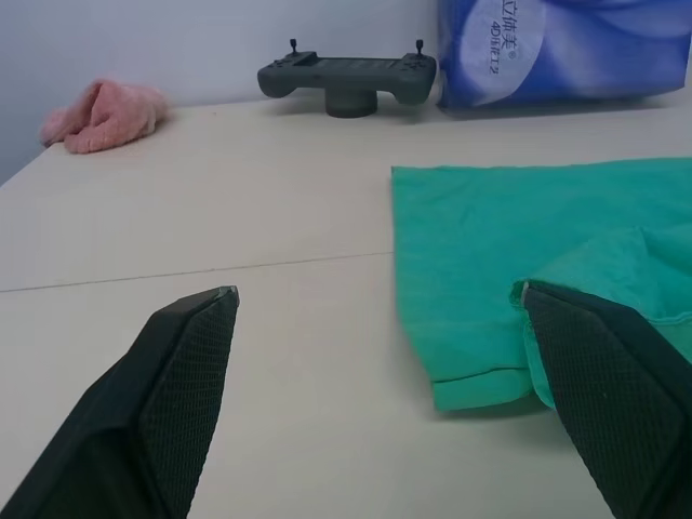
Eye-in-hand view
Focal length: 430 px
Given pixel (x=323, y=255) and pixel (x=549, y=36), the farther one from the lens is pixel (x=549, y=36).
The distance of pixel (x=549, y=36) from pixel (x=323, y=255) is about 34 centimeters.
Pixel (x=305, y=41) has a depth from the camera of 54 centimeters.
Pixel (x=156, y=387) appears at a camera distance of 6 centimeters.
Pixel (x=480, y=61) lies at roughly 43 centimeters from the camera.
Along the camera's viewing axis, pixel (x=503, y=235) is 27 centimeters out.
